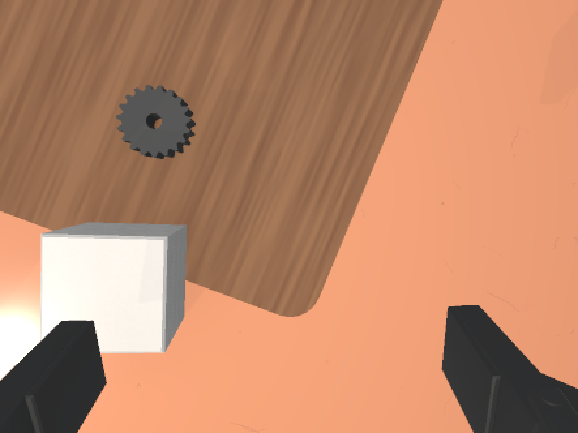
[INFO] the surface at (342,390) depth from viewpoint: 8 inches
[INFO] the gear @ (146,118)–the block @ (116,282) distance: 3 inches
[INFO] the gear @ (146,118) z-depth: 7 inches
[INFO] the surface at (330,322) depth (from camera): 8 inches
